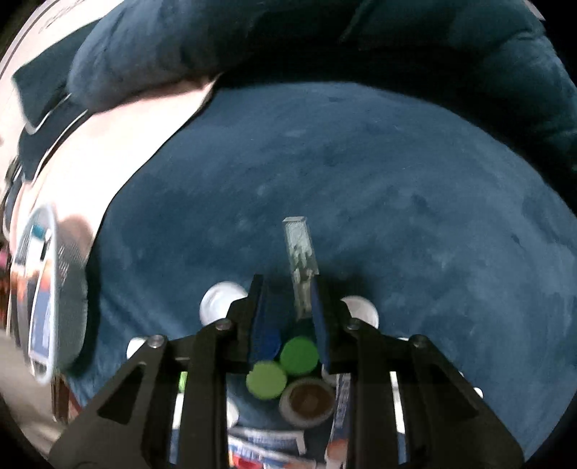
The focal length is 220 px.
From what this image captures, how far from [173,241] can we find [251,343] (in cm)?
17.6

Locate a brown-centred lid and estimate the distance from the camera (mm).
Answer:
(307, 400), 125 mm

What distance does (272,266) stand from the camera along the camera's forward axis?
0.19 metres

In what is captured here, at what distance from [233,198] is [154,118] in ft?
0.88

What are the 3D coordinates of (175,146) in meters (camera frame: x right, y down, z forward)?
(-0.157, -0.121, 0.274)

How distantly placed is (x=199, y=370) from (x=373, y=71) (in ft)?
1.22

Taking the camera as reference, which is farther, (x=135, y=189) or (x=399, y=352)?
(x=135, y=189)

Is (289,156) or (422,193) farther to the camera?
(289,156)

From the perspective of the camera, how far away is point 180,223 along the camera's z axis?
0.716ft

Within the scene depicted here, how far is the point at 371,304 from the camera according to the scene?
0.504 feet

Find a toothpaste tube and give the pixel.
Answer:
(341,408)

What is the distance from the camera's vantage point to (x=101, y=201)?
246 mm

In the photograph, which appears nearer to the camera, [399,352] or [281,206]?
[399,352]

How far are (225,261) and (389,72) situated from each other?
0.33 meters

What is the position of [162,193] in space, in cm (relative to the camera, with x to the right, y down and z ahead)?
(-15.0, -4.5, 24.0)

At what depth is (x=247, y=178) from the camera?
23.4 cm

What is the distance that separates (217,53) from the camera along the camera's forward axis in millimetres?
250

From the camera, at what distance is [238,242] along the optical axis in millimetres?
203

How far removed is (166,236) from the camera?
21.4 cm
